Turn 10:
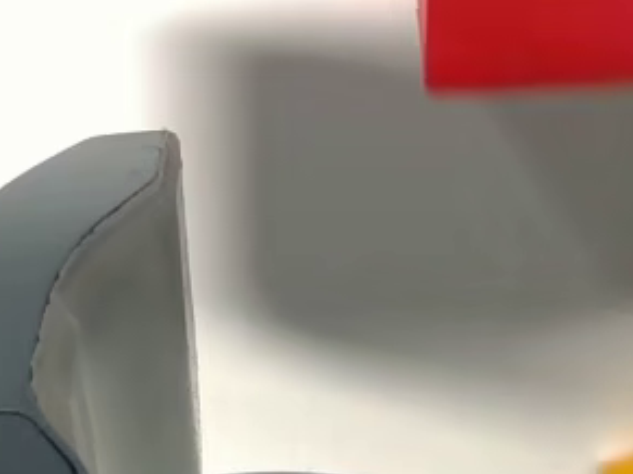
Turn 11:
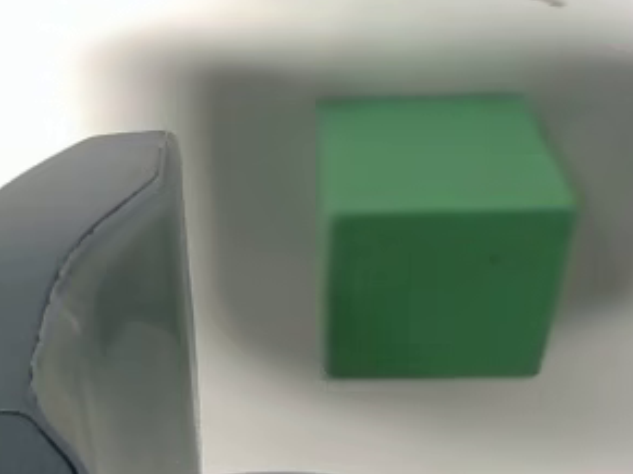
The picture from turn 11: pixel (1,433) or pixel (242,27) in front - pixel (1,433)
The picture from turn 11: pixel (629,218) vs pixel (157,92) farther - pixel (629,218)
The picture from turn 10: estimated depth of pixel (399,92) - 181mm
